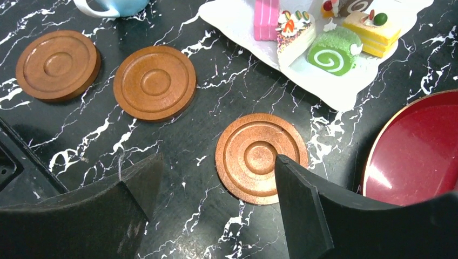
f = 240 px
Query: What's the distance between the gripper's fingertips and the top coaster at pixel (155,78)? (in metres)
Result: 0.208 meters
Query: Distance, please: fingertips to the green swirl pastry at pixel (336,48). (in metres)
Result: 0.223 meters
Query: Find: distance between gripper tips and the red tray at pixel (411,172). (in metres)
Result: 0.260 meters
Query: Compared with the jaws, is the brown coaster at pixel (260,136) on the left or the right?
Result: Right
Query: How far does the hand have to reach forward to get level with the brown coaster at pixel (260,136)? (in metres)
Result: 0.097 meters
